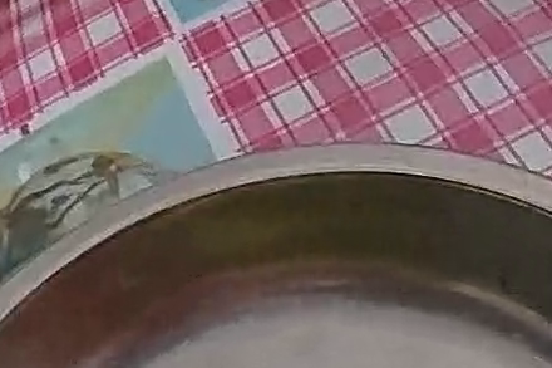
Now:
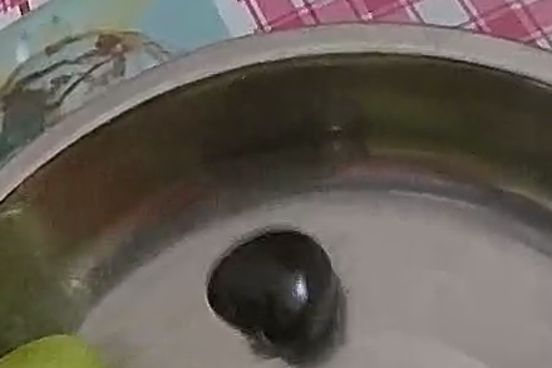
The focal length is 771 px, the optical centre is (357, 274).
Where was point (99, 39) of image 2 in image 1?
[95, 160]
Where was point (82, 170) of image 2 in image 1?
[80, 286]
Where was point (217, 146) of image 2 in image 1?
[204, 262]
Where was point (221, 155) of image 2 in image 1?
[207, 270]
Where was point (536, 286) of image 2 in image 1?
out of view
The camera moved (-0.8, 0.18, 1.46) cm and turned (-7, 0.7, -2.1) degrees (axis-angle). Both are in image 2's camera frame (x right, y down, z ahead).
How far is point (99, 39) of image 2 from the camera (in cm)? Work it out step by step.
In image 1: (95, 160)
Lens distortion: too large to triangulate
Depth ≈ 21.2 cm
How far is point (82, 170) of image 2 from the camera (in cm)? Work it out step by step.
In image 1: (80, 286)
Lens distortion: too large to triangulate
Depth ≈ 16.8 cm
